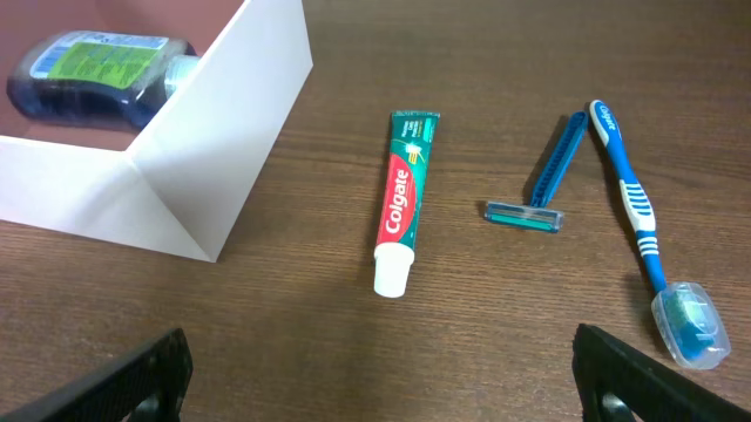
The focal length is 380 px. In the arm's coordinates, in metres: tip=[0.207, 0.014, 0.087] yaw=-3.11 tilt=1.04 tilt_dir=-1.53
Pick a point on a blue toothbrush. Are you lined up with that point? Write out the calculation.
Blue toothbrush: at (687, 317)
Spot straight below the gripper: (376, 406)
Error right in the picture ~ 0.143 m
Error up in the picture ~ 0.033 m
Picture right, in the arm's axes = (cos(yaw), sin(yaw)) = (cos(-3.11), sin(-3.11)) = (-1.000, -0.032)
Picture up, in the arm's axes = (-sin(yaw), cos(yaw)) = (0.032, -1.000)
Move = error right * picture right + error up * picture up = 0.143 * (-1.000, -0.032) + 0.033 * (0.032, -1.000) = (-0.142, -0.038) m
New position = tip + move = (0.207, 0.014) + (-0.142, -0.038) = (0.065, -0.024) m
Length of the move = sqrt((-0.142)**2 + (-0.038)**2) = 0.147 m
Lined up (within 0.02 m)? 0.147 >= 0.02, so no
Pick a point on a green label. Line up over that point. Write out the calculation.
Green label: at (108, 65)
Spot straight below the gripper: (376, 406)
Error right in the picture ~ -0.177 m
Error up in the picture ~ 0.196 m
Picture right, in the arm's axes = (cos(yaw), sin(yaw)) = (cos(-3.11), sin(-3.11)) = (-1.000, -0.032)
Picture up, in the arm's axes = (-sin(yaw), cos(yaw)) = (0.032, -1.000)
Move = error right * picture right + error up * picture up = -0.177 * (-1.000, -0.032) + 0.196 * (0.032, -1.000) = (0.183, -0.190) m
New position = tip + move = (0.207, 0.014) + (0.183, -0.190) = (0.390, -0.176) m
Length of the move = sqrt(0.183**2 + (-0.190)**2) = 0.264 m
Already lined up (within 0.02 m)? 0.264 >= 0.02, so no
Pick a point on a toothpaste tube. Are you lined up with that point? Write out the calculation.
Toothpaste tube: at (413, 123)
Spot straight below the gripper: (376, 406)
Error right in the picture ~ 0.026 m
Error up in the picture ~ 0.171 m
Picture right, in the arm's axes = (cos(yaw), sin(yaw)) = (cos(-3.11), sin(-3.11)) = (-1.000, -0.032)
Picture up, in the arm's axes = (-sin(yaw), cos(yaw)) = (0.032, -1.000)
Move = error right * picture right + error up * picture up = 0.026 * (-1.000, -0.032) + 0.171 * (0.032, -1.000) = (-0.021, -0.172) m
New position = tip + move = (0.207, 0.014) + (-0.021, -0.172) = (0.186, -0.158) m
Length of the move = sqrt((-0.021)**2 + (-0.172)**2) = 0.173 m
Lined up (within 0.02 m)? 0.173 >= 0.02, so no
